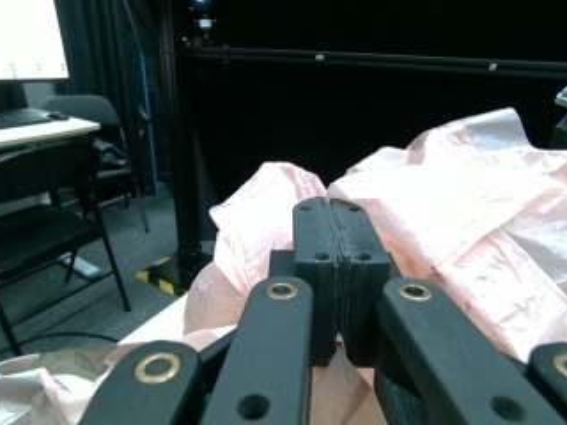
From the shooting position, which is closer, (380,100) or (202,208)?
(380,100)

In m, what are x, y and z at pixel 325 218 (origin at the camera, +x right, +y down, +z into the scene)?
(0.012, 0.002, 0.112)

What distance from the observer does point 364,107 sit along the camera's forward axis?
127.4cm

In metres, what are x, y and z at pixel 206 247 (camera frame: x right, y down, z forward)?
(-0.390, 0.175, 1.965)

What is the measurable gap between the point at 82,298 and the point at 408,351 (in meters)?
1.965

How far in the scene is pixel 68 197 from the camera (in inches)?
92.19

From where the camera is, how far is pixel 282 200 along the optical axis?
0.161m

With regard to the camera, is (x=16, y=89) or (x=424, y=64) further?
(x=16, y=89)

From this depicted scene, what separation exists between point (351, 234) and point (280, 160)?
4.806 feet

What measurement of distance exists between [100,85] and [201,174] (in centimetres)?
119.1

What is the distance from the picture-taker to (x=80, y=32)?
2.292 m

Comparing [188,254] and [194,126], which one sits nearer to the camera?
[194,126]

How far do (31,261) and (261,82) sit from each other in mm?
1020

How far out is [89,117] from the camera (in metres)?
2.263

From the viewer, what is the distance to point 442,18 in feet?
3.578

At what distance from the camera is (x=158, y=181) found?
2.701m

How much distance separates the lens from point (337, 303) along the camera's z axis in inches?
3.44
